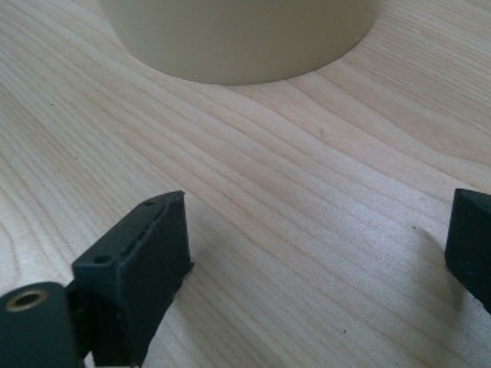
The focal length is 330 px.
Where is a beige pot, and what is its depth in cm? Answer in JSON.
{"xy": [212, 42], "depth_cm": 12.0}
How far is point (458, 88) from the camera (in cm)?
13.6
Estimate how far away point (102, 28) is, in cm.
15.6
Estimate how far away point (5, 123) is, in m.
0.128
